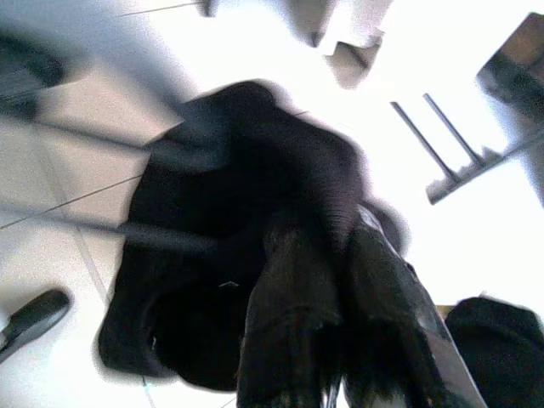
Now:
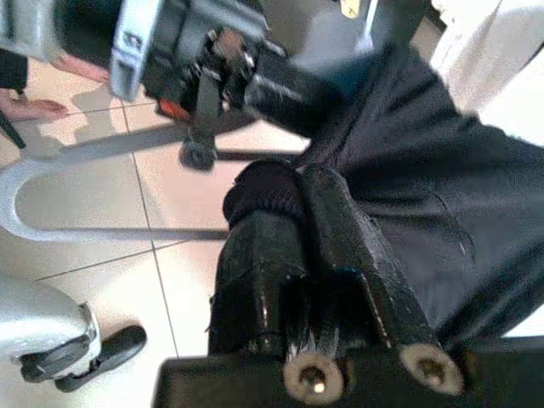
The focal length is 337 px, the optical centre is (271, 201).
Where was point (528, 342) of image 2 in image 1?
on the gripper
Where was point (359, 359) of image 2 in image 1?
on the gripper
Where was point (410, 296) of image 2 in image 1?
on the gripper
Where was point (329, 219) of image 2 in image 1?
on the gripper
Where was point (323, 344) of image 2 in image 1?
moved
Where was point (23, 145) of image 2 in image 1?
out of view
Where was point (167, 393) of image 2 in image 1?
on the gripper
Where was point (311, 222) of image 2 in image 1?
on the gripper
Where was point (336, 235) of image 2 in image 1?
on the gripper
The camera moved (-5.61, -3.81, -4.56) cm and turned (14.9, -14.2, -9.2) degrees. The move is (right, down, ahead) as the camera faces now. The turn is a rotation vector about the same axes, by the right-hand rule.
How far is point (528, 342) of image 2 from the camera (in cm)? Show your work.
In image 1: it moves with the camera, so can't triangulate
Depth ≈ 5.8 cm
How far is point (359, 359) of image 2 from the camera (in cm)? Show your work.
In image 1: it moves with the camera, so can't triangulate
Depth ≈ 5.8 cm
